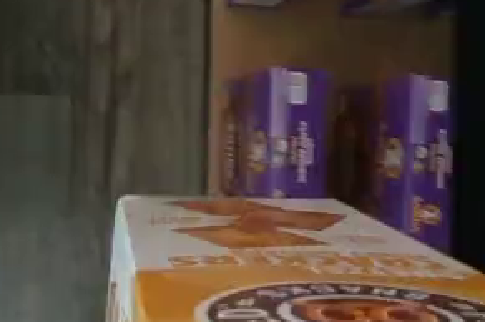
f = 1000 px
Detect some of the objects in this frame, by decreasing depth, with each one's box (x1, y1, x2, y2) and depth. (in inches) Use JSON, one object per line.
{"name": "purple snack box", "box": [377, 75, 453, 252], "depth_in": 32.5}
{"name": "purple snack box", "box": [242, 68, 331, 198], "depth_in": 31.9}

